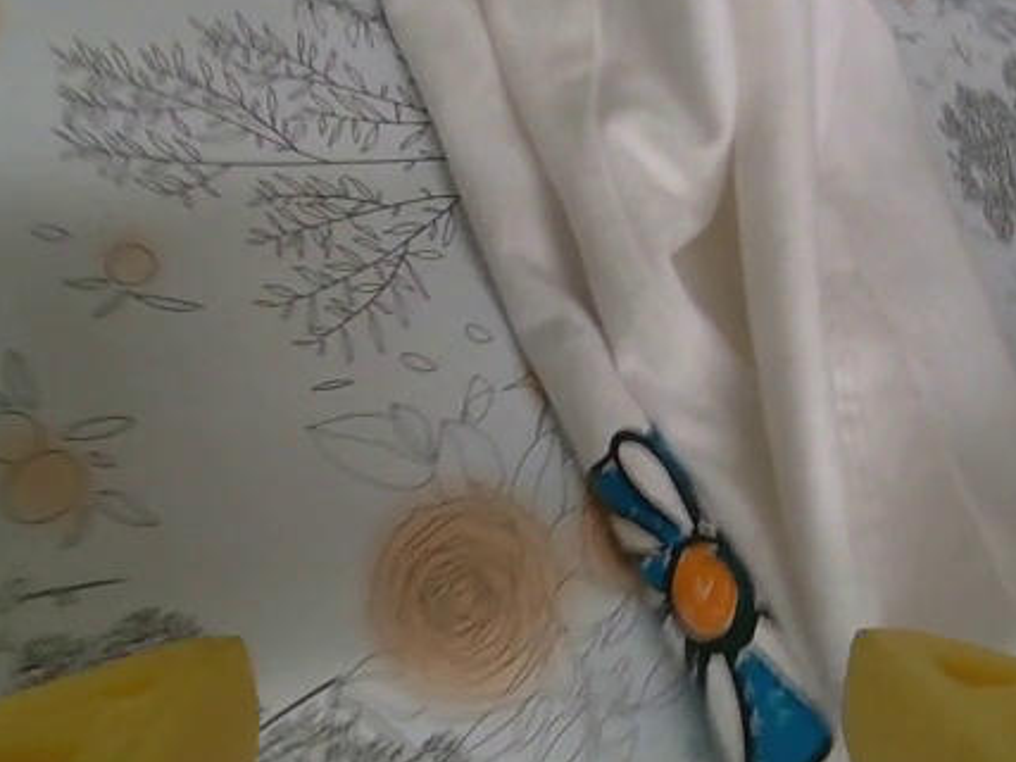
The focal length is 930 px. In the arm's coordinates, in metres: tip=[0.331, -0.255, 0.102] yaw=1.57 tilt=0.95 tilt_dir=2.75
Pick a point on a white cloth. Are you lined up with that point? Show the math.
White cloth: at (650, 48)
Where the gripper would land if lowered straight down: (328, 697)
Offset right in the picture ≈ 0.048 m
Offset up in the picture ≈ 0.128 m
Picture right, in the arm's axes = (cos(yaw), sin(yaw)) = (cos(1.57), sin(1.57)) = (0.001, 1.000)
Picture up, in the arm's axes = (-sin(yaw), cos(yaw)) = (-1.000, 0.001)
Move = offset right · picture right + offset up · picture up = 0.048 · (0.001, 1.000) + 0.128 · (-1.000, 0.001) = (-0.128, 0.048) m
Target = tip + move = (0.331, -0.255) + (-0.128, 0.048) = (0.203, -0.207) m
Distance to move = √((-0.128)² + 0.048²) = 0.137 m
Lined up (within 0.02 m)? 0.137 ≥ 0.02, so no
